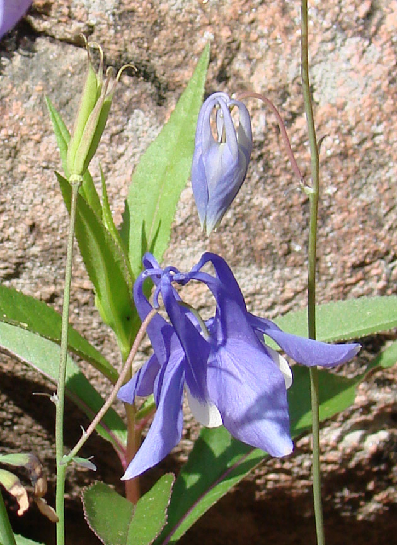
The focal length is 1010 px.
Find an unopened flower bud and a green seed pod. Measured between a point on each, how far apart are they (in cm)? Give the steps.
Unopened flower bud: pixel (219, 158), depth ≈ 17.8 cm
Green seed pod: pixel (91, 116), depth ≈ 18.1 cm
Offset across the image ≈ 2.4 cm
Depth offset = 18.1 - 17.8 = 0.3 cm
Straight-line distance = √(offset across the image² + depth offset²) = √(2.4² + 0.3²) = 2.4 cm
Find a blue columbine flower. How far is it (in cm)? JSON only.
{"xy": [217, 364], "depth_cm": 17.2}
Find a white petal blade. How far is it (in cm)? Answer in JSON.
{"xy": [204, 411], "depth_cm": 17.6}
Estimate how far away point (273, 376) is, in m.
0.167
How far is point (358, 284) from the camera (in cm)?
25.3
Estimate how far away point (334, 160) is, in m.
0.251
